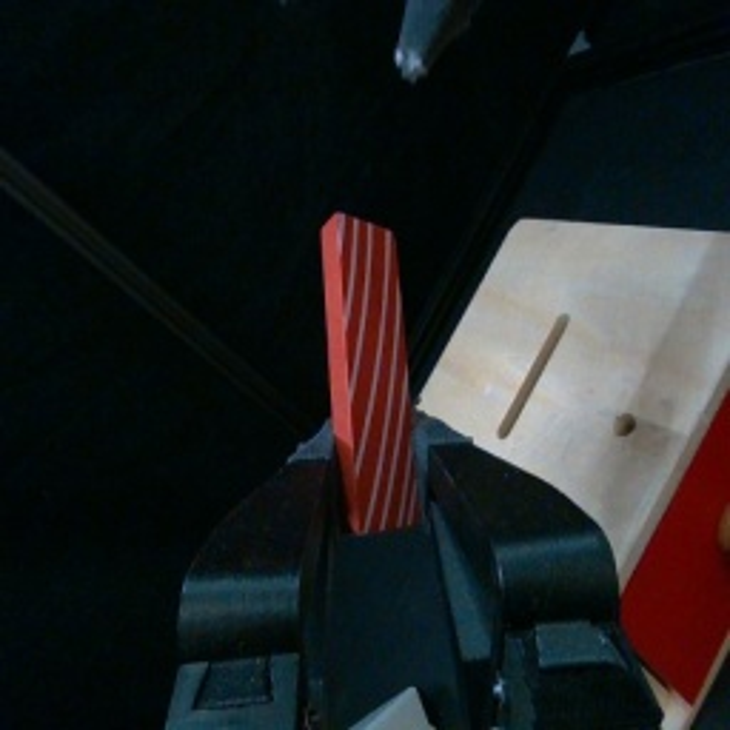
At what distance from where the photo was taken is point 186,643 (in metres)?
0.069

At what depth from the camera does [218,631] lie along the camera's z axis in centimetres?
6.9

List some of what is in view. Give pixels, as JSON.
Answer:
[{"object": "salmon", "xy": [363, 366]}]

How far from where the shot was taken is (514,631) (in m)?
0.071
